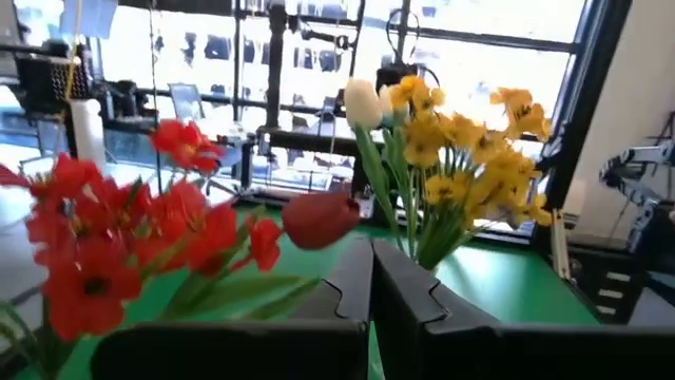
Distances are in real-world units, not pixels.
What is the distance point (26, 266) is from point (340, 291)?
270.7 cm

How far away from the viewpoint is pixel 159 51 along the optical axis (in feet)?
11.478

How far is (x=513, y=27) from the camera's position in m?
3.197

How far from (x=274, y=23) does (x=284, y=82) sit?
0.193 m

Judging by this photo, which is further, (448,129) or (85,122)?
(85,122)

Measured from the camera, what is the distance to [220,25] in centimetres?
343.1

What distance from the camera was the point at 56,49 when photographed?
200.1cm

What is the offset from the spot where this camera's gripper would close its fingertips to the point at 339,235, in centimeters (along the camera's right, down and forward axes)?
(-1.1, 0.6, 9.4)

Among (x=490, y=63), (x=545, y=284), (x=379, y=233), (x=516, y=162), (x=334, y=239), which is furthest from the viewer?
(x=490, y=63)

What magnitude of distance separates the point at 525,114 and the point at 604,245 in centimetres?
74.7

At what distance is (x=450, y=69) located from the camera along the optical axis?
11.200ft

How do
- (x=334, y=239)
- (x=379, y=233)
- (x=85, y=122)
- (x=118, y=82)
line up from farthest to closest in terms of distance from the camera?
(x=118, y=82) > (x=85, y=122) > (x=379, y=233) > (x=334, y=239)

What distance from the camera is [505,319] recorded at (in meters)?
0.535

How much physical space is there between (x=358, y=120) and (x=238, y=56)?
360.7cm

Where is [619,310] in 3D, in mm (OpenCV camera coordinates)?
(646, 272, 783)

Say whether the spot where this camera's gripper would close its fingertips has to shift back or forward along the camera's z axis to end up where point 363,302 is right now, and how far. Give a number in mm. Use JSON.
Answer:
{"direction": "back", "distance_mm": 44}

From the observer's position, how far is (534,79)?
326.7 centimetres

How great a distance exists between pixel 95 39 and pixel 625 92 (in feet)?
15.913

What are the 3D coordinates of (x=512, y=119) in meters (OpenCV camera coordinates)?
(0.146, -0.063, 0.289)

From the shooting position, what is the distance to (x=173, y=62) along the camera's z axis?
3522 mm

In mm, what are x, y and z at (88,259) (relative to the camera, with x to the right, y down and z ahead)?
(-125, 32, 168)

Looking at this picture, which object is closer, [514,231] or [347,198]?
[347,198]

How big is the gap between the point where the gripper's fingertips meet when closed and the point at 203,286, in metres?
0.151

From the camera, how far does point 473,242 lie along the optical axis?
81.2cm

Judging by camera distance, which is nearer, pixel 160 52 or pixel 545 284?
pixel 545 284

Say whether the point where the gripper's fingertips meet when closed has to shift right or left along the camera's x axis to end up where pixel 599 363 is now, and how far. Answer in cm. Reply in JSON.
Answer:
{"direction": "right", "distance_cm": 1.7}

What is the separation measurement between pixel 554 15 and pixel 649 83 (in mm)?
982
